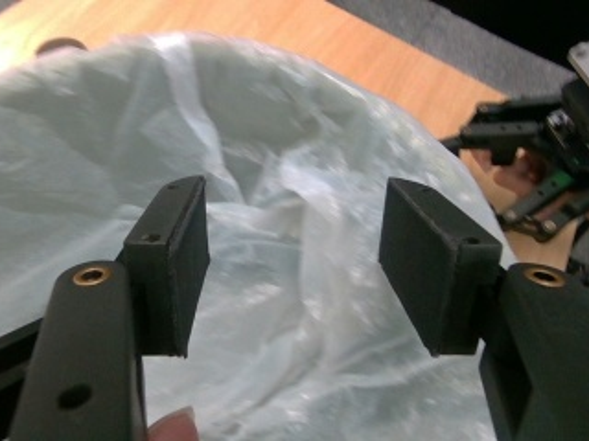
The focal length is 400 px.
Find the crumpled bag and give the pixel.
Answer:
[21, 184]

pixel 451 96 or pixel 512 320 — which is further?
pixel 451 96

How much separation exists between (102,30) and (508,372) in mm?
460

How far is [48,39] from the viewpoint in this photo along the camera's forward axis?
38.2 centimetres

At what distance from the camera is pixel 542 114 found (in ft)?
0.969

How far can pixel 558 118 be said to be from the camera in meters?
0.268

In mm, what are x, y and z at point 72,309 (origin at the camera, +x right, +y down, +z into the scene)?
(-36, 15, 63)

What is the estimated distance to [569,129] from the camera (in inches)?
10.26

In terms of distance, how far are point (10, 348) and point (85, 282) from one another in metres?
0.017

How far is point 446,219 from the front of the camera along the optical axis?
8.7cm

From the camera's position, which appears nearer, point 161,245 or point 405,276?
point 161,245

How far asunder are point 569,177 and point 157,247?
276 mm

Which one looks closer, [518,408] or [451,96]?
[518,408]

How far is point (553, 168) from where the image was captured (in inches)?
10.75

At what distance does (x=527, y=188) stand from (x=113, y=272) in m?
0.322

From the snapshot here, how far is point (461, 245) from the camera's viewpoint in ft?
0.253

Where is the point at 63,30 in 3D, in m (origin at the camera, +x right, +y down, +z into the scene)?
(-0.235, -0.194, 0.390)

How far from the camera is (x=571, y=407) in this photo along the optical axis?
50 mm
